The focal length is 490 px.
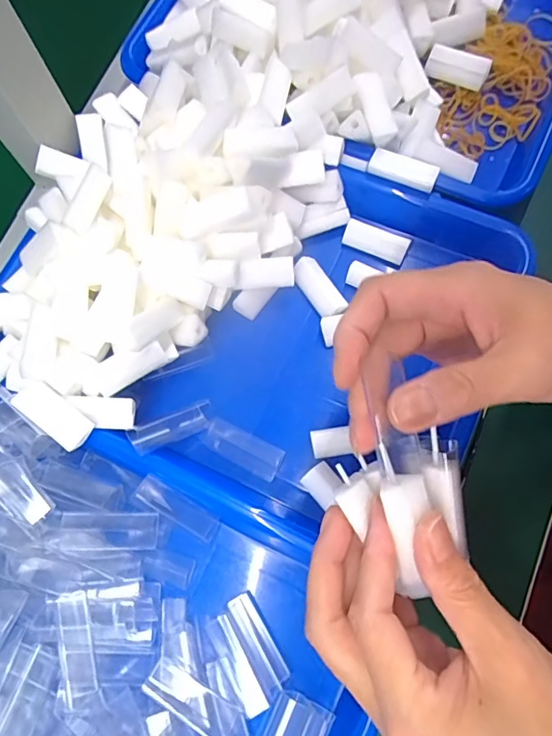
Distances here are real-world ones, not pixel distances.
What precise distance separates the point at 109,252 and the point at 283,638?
26.1 cm

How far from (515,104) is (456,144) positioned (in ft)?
0.18

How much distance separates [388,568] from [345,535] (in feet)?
0.09

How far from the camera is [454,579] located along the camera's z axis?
19.6 cm

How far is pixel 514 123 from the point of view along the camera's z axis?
0.38m

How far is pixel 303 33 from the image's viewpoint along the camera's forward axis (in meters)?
0.35

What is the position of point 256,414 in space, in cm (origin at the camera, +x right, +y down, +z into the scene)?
(-1.4, 3.2, 32.7)

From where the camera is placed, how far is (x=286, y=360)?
0.34 m

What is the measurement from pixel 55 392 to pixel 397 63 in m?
0.31

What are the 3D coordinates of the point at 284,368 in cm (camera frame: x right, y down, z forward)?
(0.6, 0.1, 33.9)

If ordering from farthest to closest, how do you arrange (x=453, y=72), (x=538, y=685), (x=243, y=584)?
(x=453, y=72) → (x=243, y=584) → (x=538, y=685)

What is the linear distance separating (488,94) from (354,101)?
12.0 cm

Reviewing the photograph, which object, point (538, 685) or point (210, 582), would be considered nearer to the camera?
point (538, 685)

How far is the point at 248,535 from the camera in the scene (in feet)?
1.01

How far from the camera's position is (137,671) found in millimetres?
272

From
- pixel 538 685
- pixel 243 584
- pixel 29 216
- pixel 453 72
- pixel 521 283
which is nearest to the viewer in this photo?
pixel 538 685

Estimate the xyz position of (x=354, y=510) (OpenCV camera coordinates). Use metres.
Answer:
(0.036, 0.066, 0.224)

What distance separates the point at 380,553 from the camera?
20.3 cm

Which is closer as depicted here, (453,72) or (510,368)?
(510,368)

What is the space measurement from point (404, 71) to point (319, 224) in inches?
4.56

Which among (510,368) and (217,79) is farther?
(217,79)

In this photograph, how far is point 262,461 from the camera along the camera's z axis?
317 millimetres

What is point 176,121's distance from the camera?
326 millimetres
